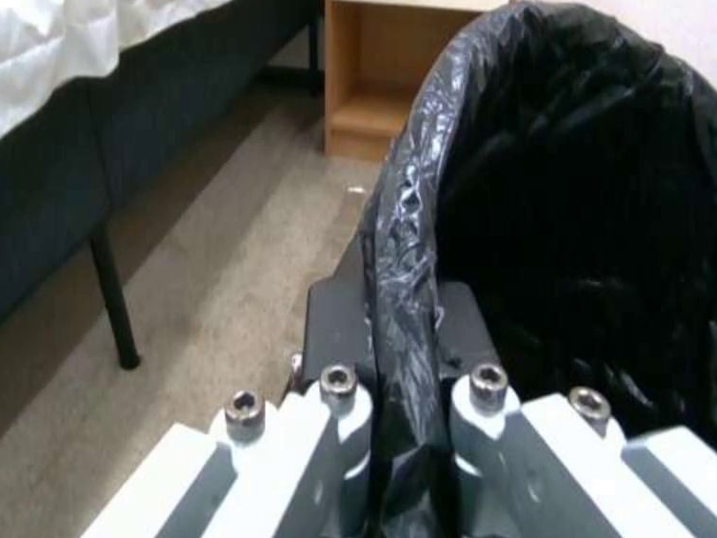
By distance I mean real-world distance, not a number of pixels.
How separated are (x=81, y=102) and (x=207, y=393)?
320 mm

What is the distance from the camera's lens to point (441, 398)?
0.310 feet

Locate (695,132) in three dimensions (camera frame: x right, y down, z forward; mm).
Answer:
(134, -41, 189)

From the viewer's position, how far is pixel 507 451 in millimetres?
83

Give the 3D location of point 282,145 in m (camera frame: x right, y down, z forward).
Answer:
(-0.198, -0.238, 1.182)

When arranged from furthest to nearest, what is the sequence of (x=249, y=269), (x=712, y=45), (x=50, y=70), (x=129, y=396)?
1. (x=712, y=45)
2. (x=249, y=269)
3. (x=129, y=396)
4. (x=50, y=70)

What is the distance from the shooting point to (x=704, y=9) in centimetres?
120.5

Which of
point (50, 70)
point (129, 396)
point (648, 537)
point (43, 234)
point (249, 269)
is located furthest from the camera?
point (249, 269)

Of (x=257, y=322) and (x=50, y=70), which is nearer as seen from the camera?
(x=50, y=70)

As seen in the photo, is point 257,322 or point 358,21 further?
point 358,21

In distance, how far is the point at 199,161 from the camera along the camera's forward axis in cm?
110.4

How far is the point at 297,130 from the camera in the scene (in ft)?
4.10

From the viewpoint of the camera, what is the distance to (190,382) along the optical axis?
2.135 ft

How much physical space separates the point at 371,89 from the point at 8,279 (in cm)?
101.3

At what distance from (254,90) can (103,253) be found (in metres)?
0.94

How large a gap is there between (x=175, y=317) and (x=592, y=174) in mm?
676

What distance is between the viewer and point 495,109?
0.16 meters

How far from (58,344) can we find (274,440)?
2.475 feet

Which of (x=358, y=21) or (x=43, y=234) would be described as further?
(x=358, y=21)

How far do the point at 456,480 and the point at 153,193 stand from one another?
1025 millimetres

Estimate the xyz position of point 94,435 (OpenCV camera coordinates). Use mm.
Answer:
(-343, 162, 583)

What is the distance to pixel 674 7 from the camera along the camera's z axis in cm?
121.7

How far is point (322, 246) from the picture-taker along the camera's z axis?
89.2 centimetres
